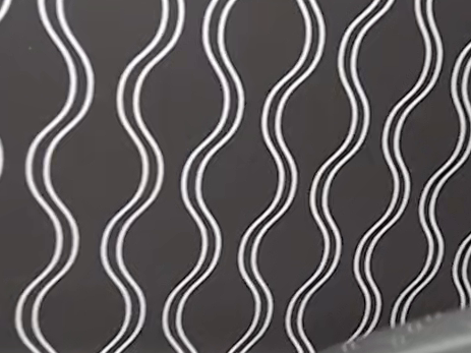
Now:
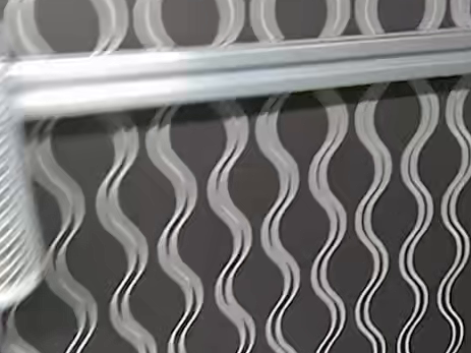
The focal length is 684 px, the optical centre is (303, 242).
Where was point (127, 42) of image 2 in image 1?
out of view
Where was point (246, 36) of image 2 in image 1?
out of view
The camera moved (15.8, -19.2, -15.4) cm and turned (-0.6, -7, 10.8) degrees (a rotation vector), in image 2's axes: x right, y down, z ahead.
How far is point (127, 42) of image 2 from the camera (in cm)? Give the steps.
Match in image 1: out of view, so can't triangulate
Depth ≈ 44.8 cm
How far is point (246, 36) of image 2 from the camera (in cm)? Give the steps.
Match in image 1: out of view, so can't triangulate
Depth ≈ 47.3 cm
